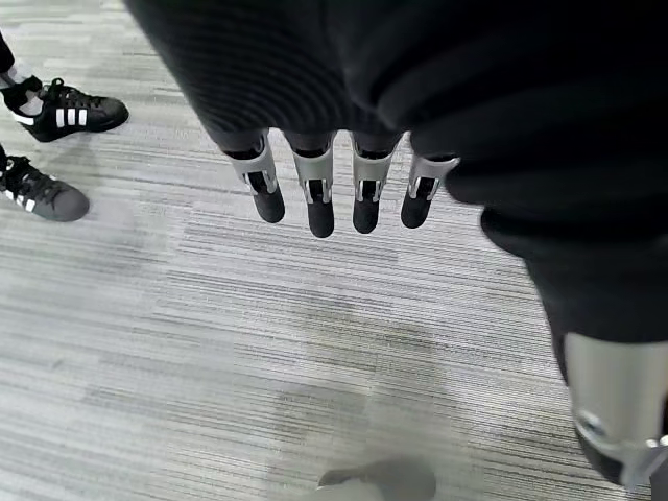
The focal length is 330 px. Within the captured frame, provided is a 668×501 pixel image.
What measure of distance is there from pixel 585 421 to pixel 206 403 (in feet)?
1.861

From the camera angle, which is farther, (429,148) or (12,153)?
(12,153)

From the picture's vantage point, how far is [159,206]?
0.684 m

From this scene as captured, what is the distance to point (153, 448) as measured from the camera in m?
0.517

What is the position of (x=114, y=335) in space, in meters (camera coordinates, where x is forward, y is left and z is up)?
(0.586, 0.406, -0.119)

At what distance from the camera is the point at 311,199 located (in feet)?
0.529

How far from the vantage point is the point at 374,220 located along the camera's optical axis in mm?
189

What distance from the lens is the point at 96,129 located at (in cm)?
77.2

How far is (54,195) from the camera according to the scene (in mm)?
658

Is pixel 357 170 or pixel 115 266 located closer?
pixel 357 170

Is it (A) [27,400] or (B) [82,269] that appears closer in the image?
(A) [27,400]

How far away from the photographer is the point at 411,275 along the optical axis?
0.599 m

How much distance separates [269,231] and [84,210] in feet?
1.319

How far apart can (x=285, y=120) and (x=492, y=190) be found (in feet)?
0.170

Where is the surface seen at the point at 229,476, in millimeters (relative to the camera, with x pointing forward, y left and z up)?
(500, 171, -316)

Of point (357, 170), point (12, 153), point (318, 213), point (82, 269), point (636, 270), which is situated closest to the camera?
point (636, 270)

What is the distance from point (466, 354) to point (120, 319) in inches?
24.11

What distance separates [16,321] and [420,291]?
749mm

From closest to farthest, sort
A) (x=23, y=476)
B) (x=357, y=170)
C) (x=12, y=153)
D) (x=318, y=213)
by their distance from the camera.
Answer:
(x=357, y=170), (x=318, y=213), (x=23, y=476), (x=12, y=153)

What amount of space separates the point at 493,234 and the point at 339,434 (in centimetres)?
51.4

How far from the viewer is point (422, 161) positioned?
0.132m

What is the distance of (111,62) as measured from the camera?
2.840ft

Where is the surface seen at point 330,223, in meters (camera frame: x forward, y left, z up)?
(0.188, 0.006, 0.026)
